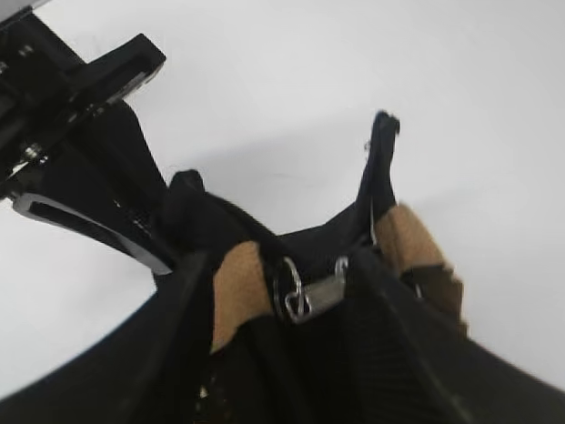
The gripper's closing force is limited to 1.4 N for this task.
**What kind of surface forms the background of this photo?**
A plain, pale surface.

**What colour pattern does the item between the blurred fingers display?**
It is mostly black with tan or brown patches.

**Relative to the camera, is the point seen at column 309, row 293 farther off than the surface at column 126, row 166? Return a boolean.**
False

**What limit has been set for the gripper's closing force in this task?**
The closing force is limited to 1.4 N.

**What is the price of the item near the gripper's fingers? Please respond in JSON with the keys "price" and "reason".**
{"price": null, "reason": "The price cannot be determined from the photo."}

